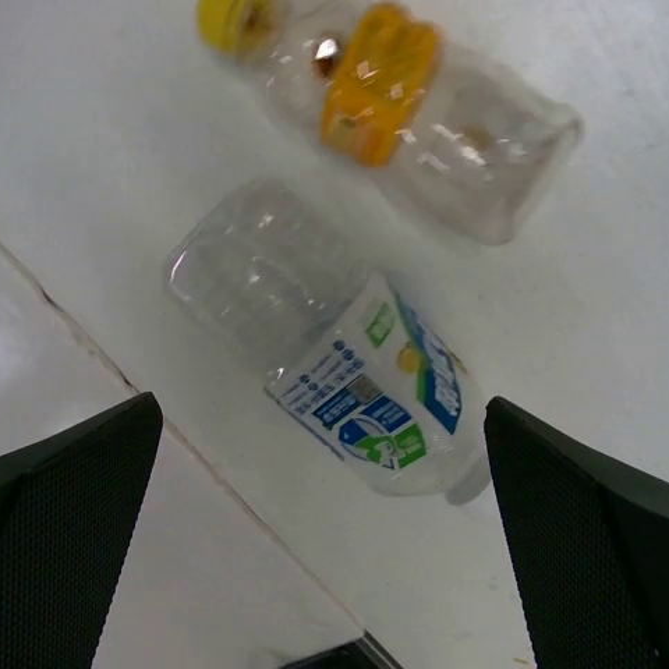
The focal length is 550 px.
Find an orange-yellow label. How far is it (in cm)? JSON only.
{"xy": [386, 70], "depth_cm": 18.6}
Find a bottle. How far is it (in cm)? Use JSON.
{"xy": [346, 356], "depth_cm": 22.6}
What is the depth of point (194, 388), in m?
0.318
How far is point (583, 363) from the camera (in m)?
0.276
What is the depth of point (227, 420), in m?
0.324
